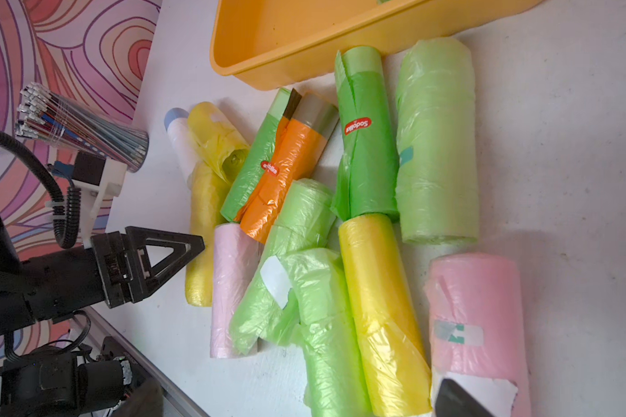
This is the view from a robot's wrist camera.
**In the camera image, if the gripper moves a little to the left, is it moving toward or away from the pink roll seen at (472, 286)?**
Away from.

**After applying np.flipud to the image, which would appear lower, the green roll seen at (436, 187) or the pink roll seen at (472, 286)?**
The green roll.

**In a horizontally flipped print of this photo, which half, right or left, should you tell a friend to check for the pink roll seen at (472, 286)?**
Left.

